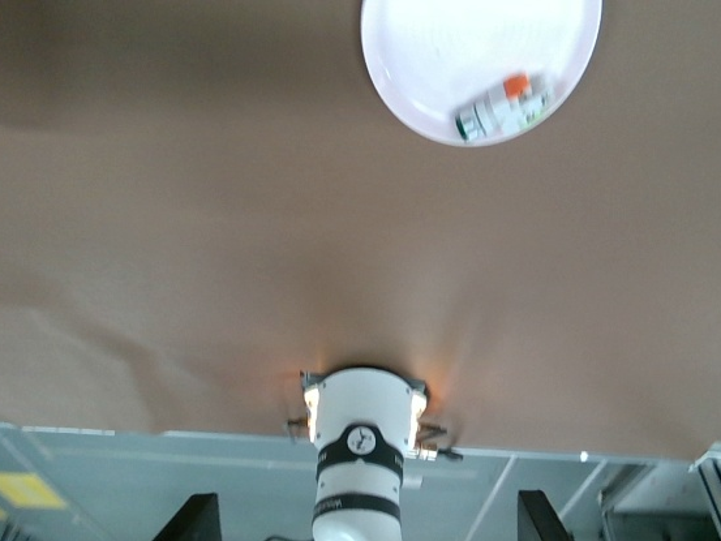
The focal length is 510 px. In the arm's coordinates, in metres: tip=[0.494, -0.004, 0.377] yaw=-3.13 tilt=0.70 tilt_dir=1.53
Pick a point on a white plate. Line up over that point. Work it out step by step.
White plate: pixel (434, 52)
Spot straight below the gripper: (403, 62)
Offset right in the picture ≈ 0.025 m
Offset up in the picture ≈ 0.008 m
Picture right, in the arm's axes = (cos(yaw), sin(yaw)) = (cos(-3.13), sin(-3.13)) = (-1.000, -0.012)
Picture up, in the arm's axes = (-sin(yaw), cos(yaw)) = (0.012, -1.000)
Move = offset right × picture right + offset up × picture up = 0.025 × (-1.000, -0.012) + 0.008 × (0.012, -1.000) = (-0.025, -0.008) m
Target = tip + move = (0.494, -0.004) + (-0.025, -0.008) = (0.469, -0.012) m
Distance to move = √((-0.025)² + (-0.008)²) = 0.026 m
Already lined up (within 0.02 m)? 0.026 ≥ 0.02, so no
